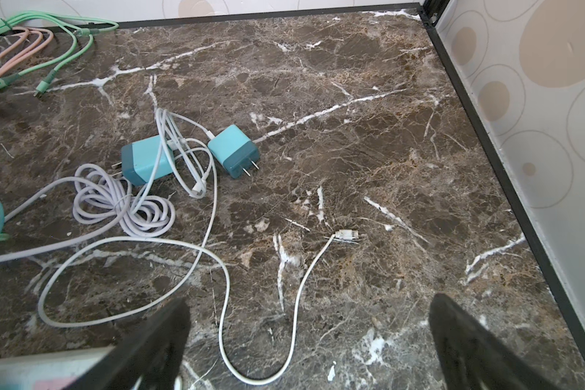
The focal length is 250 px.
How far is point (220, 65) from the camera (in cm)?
35.5
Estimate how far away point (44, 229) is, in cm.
25.8
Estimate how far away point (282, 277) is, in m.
0.256
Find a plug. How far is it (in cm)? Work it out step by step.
Pixel: (233, 148)
Endpoints: (219, 133), (249, 168)
Size in pixels = √((249 − 219)² + (168 − 133)²) = 46 px
Physical size ≈ 5.1 cm
Distance from the camera = focal length × physical size / size in pixels = 250 × 5.1 / 46 = 27.7 cm
